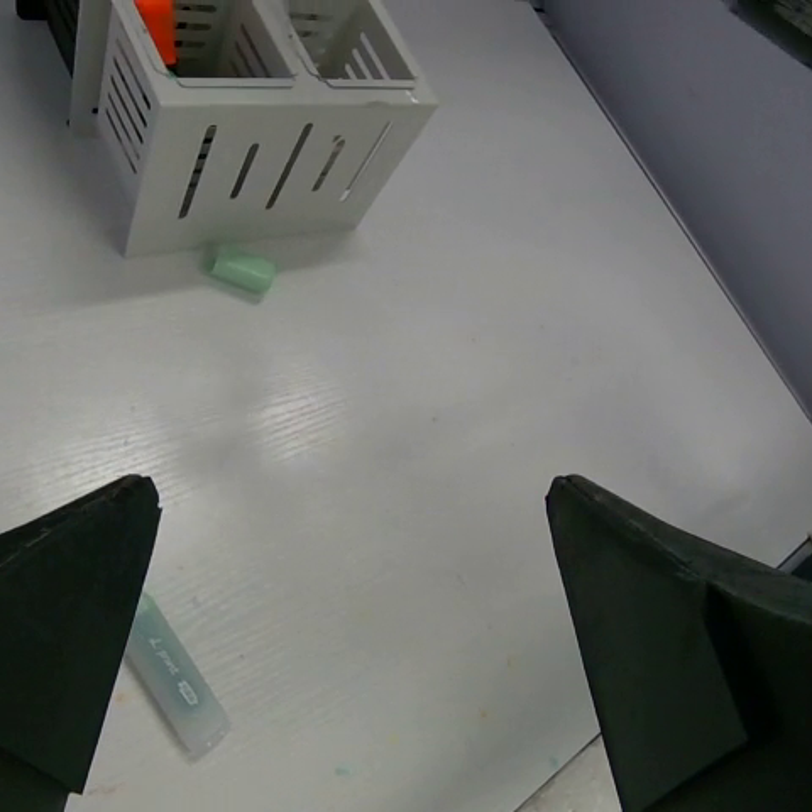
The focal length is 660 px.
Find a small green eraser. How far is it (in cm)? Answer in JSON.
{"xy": [241, 269], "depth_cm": 43.8}
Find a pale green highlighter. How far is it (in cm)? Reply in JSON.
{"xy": [178, 685], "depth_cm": 32.1}
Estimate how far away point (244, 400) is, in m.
0.417
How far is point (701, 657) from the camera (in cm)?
8.1
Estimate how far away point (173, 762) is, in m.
0.318
